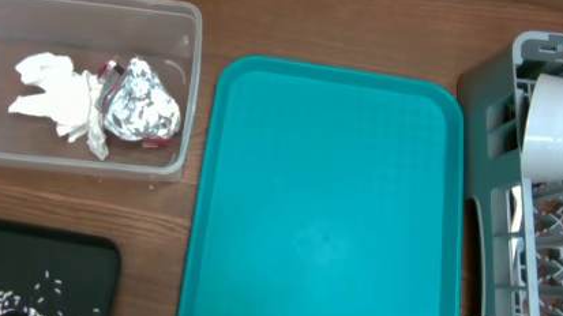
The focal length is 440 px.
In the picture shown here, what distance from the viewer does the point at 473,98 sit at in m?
0.557

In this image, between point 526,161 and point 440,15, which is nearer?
point 526,161

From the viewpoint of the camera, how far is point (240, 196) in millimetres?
512

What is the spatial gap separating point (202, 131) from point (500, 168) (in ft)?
1.095

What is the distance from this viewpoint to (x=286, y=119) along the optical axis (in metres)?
0.546

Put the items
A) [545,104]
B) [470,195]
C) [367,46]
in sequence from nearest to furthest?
1. [545,104]
2. [470,195]
3. [367,46]

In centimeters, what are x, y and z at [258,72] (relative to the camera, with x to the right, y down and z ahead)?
(-3.0, -10.6, 55.7)

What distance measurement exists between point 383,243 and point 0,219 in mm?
430

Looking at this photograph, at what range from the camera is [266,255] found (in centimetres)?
49.7

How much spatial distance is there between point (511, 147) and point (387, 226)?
6.09 inches

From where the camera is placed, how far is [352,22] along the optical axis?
23.62 inches

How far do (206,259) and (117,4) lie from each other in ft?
0.949

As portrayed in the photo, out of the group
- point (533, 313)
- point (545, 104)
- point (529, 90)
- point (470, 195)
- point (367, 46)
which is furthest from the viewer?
point (367, 46)

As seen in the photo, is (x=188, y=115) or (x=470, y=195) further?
(x=470, y=195)

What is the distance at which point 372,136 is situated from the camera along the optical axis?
0.555 m

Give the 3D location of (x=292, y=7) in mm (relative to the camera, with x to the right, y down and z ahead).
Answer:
(13, -197, 594)

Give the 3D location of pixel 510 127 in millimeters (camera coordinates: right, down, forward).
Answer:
(239, -32, 484)

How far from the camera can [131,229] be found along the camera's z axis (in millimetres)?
486

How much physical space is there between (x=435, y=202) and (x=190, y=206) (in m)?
0.292

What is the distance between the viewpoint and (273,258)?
497mm

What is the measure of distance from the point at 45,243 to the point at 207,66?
0.282 meters

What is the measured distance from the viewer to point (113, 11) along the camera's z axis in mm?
467

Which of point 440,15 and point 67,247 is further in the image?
point 440,15
